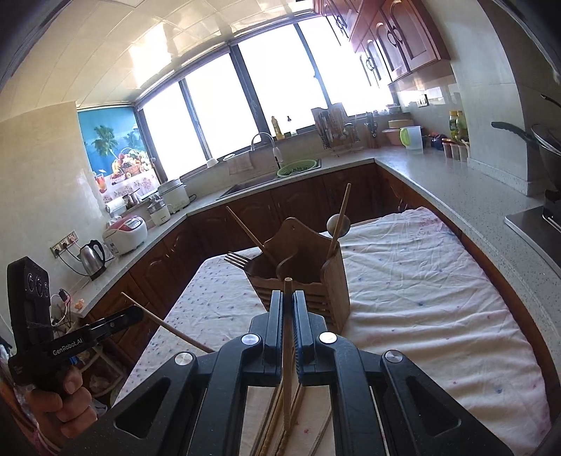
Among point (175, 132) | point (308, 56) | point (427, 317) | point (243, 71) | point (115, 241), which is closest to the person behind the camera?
point (427, 317)

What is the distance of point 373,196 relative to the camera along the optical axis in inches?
50.61

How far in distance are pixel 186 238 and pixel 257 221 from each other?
56.4cm

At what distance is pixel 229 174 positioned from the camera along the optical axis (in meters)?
1.93

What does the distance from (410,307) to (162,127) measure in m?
2.67

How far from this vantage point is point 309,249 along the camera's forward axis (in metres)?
0.34

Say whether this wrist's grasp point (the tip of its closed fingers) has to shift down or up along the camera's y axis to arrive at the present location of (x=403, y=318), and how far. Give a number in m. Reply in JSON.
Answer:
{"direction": "down", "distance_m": 0.090}

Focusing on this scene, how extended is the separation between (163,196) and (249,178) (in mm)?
817

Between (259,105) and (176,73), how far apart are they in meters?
1.08

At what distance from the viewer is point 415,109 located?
126.3 centimetres

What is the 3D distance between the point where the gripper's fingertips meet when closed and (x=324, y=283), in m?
0.15

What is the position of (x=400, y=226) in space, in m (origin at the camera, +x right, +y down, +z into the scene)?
(0.312, -0.040, 0.526)

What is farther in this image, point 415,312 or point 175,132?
point 175,132

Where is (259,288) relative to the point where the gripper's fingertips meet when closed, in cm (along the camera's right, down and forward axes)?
(-4.5, 4.4, 22.9)

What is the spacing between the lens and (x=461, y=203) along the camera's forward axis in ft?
1.38

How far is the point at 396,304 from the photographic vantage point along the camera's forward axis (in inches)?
13.06

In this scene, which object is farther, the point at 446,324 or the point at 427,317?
the point at 427,317

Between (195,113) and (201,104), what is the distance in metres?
0.12

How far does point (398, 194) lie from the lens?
898 millimetres

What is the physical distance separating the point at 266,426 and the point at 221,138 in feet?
7.44

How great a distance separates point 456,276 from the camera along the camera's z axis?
1.026ft

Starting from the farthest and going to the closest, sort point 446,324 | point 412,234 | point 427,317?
1. point 412,234
2. point 427,317
3. point 446,324

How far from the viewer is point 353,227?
0.61 meters

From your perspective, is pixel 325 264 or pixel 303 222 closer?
pixel 325 264

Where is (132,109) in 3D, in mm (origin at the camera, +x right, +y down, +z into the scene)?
(-1804, -1545, 1702)

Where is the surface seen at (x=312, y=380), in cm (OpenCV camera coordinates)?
(1.0, 4.9, 6.5)

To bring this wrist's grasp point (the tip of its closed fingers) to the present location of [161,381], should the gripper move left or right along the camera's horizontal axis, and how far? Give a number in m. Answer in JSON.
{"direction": "left", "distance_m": 0.041}
